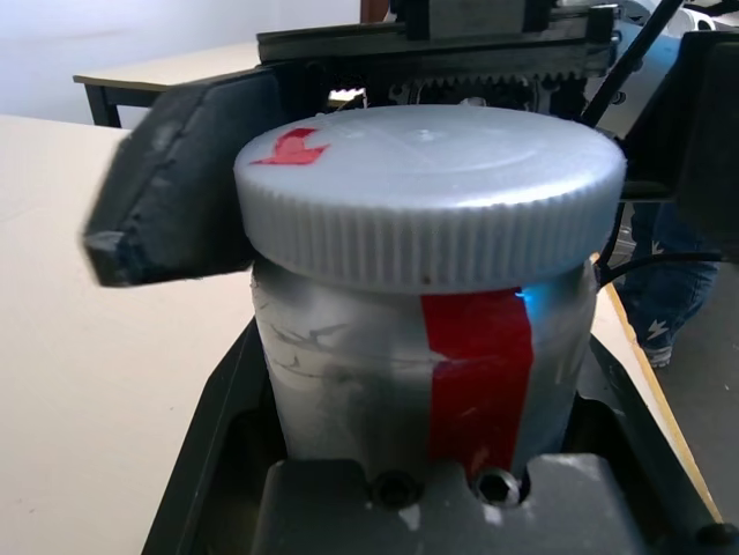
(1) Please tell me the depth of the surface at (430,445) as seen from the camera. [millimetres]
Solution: About 70 millimetres.
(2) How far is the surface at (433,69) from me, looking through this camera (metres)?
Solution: Somewhere near 0.116 metres.
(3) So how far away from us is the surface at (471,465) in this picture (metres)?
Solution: 0.071 metres or so.
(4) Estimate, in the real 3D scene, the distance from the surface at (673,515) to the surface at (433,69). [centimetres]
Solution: Looks like 10.5 centimetres.
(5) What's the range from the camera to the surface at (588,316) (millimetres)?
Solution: Looks like 69 millimetres.
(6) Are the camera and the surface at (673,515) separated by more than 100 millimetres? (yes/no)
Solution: No
